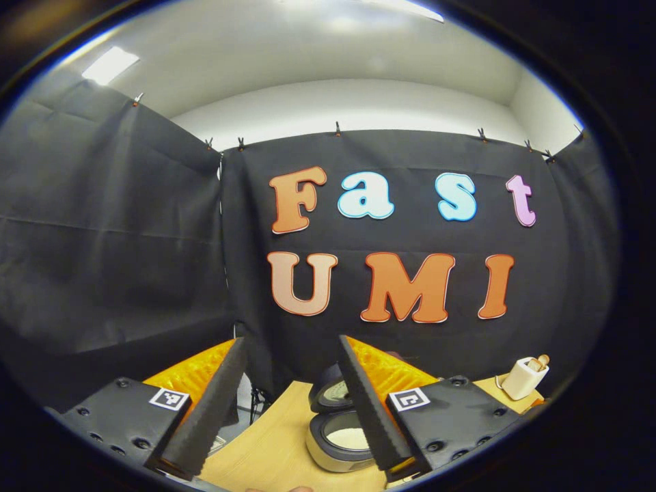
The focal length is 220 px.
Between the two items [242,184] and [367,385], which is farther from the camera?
[242,184]

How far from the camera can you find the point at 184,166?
735mm

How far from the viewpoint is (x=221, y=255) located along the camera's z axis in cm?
89.9

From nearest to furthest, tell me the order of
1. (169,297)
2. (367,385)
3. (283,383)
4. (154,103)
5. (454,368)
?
(367,385)
(169,297)
(454,368)
(283,383)
(154,103)

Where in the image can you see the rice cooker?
(323, 444)

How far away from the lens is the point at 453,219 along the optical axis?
74.7 centimetres

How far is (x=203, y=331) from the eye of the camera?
27.50 inches

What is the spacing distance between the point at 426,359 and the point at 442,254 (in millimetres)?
464

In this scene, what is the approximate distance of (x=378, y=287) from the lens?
0.768m

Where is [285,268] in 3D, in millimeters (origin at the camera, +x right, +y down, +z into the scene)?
(-167, 105, 858)

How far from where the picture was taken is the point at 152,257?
547 millimetres

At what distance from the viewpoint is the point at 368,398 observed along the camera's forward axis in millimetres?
74

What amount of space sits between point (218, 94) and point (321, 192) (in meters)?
1.490

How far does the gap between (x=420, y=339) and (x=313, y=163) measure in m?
0.926

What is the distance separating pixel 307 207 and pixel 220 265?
48.5 cm

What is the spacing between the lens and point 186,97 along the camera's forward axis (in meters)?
1.165

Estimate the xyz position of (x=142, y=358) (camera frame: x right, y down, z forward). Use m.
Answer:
(-0.554, 0.409, 0.406)

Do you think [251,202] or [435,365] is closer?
[435,365]
